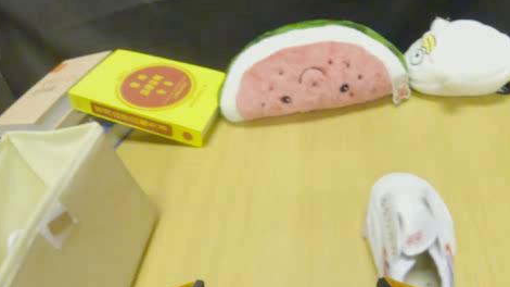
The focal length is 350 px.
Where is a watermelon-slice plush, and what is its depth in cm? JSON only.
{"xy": [311, 71], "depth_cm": 51.0}
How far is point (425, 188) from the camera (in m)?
0.319
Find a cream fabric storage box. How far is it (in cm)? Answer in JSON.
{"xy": [43, 234], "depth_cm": 23.9}
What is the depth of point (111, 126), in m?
0.571
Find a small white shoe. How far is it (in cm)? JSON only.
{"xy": [413, 236], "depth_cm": 25.9}
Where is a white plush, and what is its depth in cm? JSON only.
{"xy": [464, 57], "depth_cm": 48.3}
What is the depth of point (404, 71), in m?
0.528
